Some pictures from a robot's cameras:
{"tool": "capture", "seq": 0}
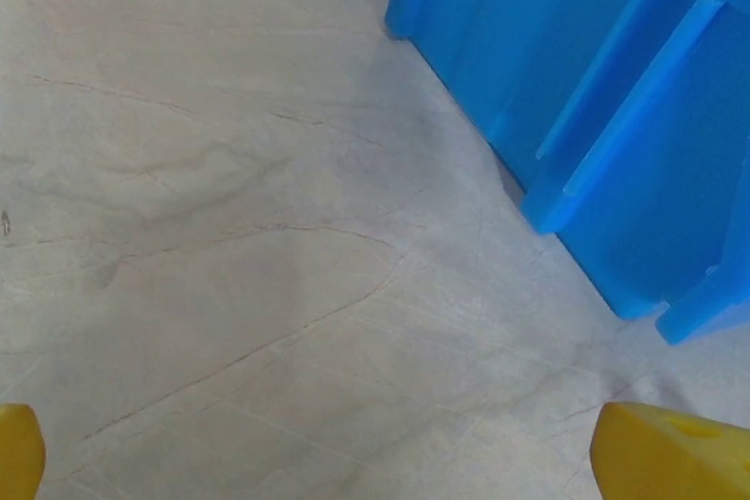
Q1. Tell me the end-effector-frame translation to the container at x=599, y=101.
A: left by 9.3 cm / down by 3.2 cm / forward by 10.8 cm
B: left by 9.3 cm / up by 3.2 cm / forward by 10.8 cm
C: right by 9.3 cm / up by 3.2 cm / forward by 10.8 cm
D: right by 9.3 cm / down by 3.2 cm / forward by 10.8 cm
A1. C

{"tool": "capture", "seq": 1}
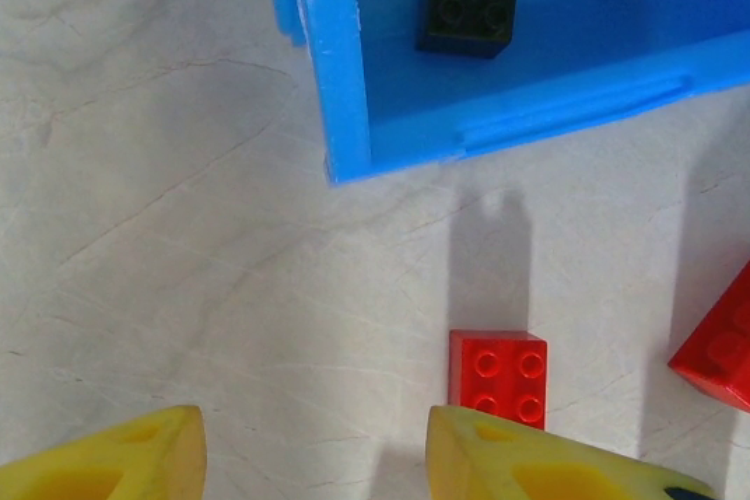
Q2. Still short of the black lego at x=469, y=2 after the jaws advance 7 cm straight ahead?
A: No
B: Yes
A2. B

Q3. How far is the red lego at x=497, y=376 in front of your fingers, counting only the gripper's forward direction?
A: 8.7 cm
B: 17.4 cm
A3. A

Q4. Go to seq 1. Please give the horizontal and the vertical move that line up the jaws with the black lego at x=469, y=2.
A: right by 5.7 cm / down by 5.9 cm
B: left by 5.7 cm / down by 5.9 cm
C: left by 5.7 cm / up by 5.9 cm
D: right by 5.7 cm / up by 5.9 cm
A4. D

